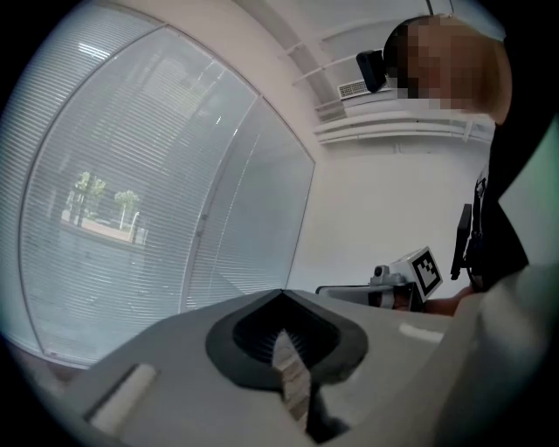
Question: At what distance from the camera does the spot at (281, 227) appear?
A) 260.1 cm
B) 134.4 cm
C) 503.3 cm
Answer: B)

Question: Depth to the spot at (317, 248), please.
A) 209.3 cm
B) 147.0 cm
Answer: B)

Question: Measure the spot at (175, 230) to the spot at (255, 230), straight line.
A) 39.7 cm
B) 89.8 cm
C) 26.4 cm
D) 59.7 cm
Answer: D)

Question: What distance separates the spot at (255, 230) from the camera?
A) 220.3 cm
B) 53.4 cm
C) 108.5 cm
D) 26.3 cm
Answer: C)

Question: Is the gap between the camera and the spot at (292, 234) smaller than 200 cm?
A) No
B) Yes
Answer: B)

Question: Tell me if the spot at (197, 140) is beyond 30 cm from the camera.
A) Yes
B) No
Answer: A)

